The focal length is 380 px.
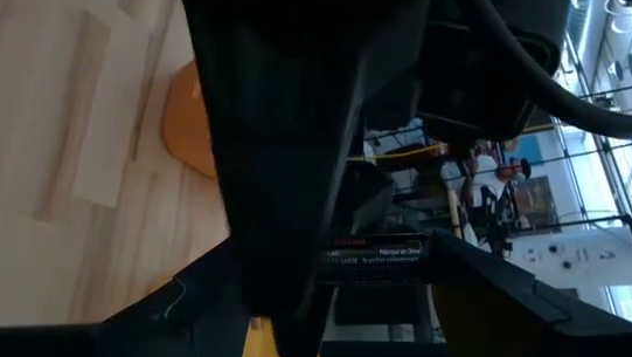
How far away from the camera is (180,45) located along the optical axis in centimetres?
44.7

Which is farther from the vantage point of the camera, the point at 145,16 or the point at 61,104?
the point at 145,16

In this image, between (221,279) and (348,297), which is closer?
(221,279)

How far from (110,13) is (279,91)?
383 millimetres

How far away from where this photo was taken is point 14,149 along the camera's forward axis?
10.51 inches

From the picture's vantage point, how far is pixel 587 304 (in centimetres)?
6.4

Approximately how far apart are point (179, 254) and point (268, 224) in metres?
0.35

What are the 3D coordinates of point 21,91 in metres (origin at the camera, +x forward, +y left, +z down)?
(0.278, 0.225, -0.066)

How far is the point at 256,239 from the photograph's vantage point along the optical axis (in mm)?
70

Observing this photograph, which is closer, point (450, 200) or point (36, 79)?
point (36, 79)

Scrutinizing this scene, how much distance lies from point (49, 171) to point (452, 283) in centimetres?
31.2

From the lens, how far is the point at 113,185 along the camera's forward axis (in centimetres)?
33.5

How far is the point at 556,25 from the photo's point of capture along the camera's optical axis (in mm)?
130

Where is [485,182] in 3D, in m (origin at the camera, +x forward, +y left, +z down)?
(3.326, -1.451, 0.031)

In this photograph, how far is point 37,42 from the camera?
0.971 feet

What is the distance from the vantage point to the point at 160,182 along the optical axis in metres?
0.38

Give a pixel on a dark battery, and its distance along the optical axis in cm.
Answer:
(374, 252), 9.1 cm

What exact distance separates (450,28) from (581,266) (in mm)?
4060
